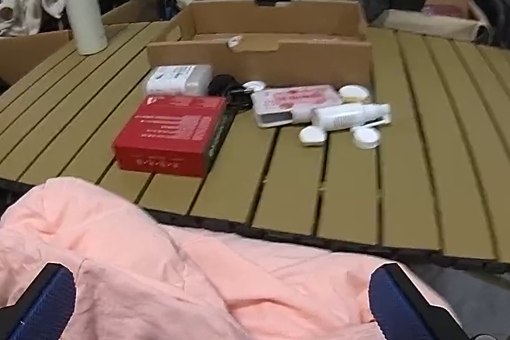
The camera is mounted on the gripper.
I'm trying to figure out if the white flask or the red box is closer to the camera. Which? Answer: For the white flask versus the red box, closer to the camera is the red box.
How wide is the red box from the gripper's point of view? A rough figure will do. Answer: For the red box, the width is 5 in.
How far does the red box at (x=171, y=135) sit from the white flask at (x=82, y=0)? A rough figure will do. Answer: The direct distance between the white flask and the red box works out to 17 in.
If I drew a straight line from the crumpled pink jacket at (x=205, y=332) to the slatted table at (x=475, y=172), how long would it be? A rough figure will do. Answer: A straight line from the crumpled pink jacket to the slatted table would be 14 in long.
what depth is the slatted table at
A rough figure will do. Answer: By my estimate, the slatted table is 14 in from the camera.
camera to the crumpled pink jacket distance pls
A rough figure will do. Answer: The photo places the crumpled pink jacket at a depth of 7 in.
